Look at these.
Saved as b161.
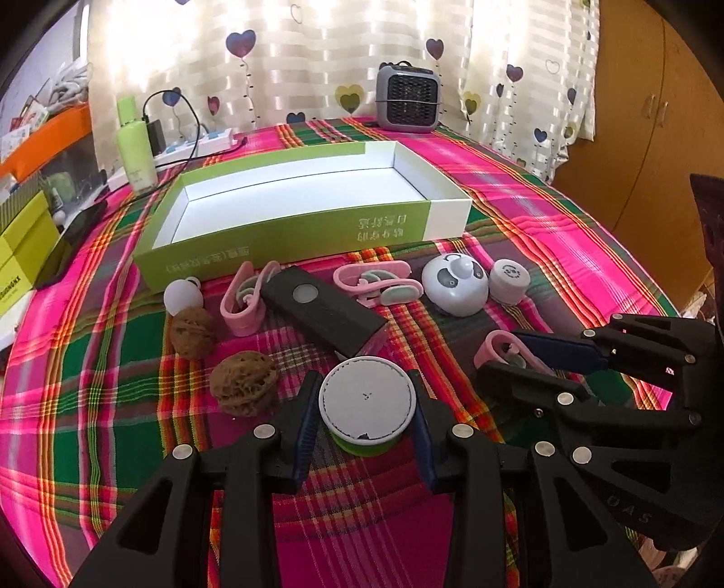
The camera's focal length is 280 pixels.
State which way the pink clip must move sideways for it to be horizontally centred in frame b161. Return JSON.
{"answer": "right"}
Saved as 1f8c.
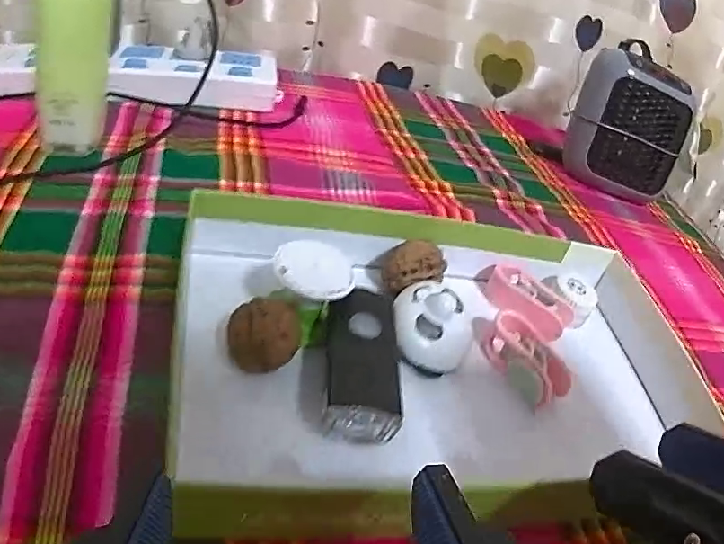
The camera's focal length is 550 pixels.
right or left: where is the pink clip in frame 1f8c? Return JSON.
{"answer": "right"}
